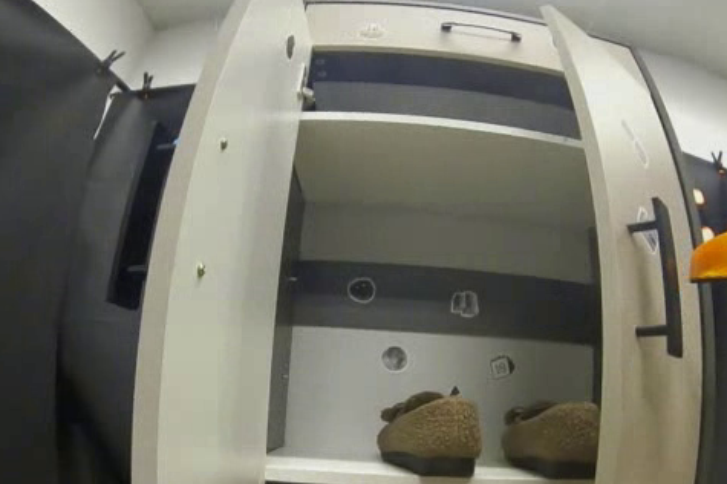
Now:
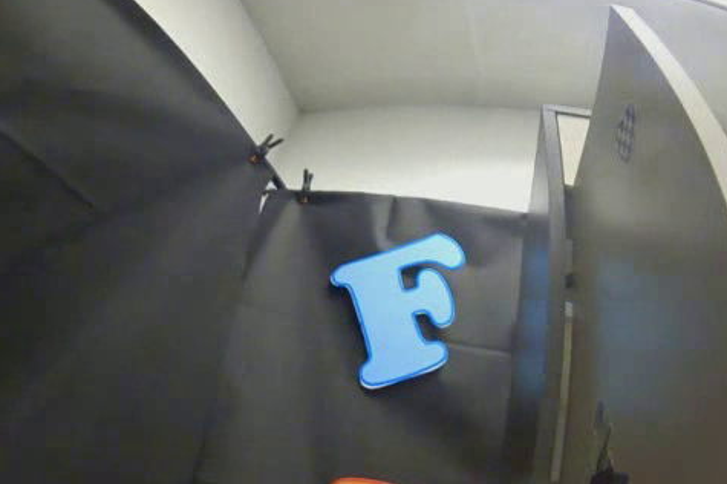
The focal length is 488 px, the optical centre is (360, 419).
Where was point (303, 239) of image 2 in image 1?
[143, 126]
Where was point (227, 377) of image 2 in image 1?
[81, 240]
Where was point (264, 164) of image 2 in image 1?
[108, 74]
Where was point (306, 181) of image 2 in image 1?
[146, 82]
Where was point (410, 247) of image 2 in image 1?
hidden
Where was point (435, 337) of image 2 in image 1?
hidden
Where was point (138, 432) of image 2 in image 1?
[10, 287]
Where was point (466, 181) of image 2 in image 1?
hidden
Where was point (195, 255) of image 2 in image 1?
[47, 148]
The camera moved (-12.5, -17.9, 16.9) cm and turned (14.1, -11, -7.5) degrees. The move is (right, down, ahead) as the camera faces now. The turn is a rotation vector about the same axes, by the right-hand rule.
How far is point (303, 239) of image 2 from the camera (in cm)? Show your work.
In image 1: (143, 126)
Lens distortion: too large to triangulate
Depth ≈ 106.6 cm
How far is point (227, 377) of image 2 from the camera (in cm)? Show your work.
In image 1: (81, 240)
Lens distortion: too large to triangulate
Depth ≈ 89.2 cm
